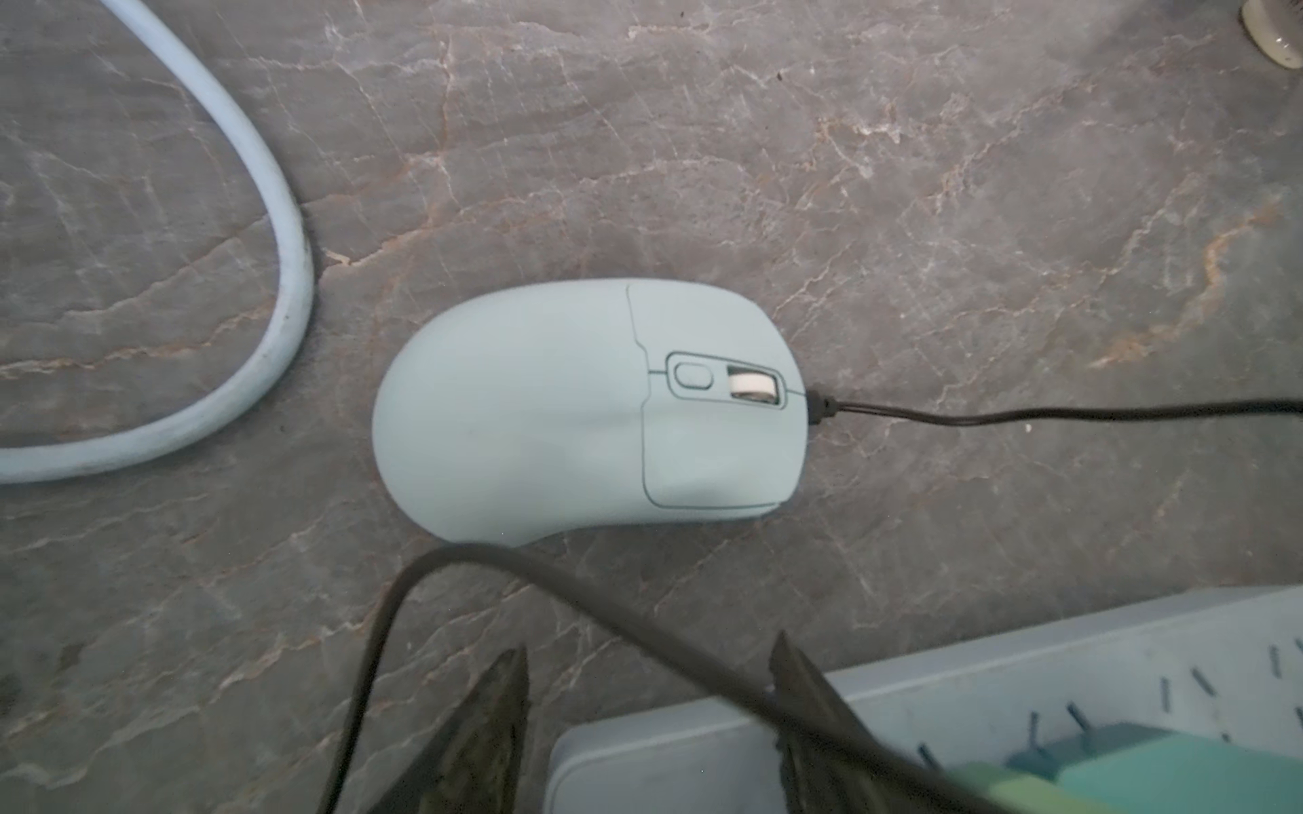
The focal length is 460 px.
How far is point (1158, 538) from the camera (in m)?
0.162
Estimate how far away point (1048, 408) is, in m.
0.167
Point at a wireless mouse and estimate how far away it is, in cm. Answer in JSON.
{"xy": [586, 402], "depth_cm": 9.4}
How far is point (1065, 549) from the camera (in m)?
0.153
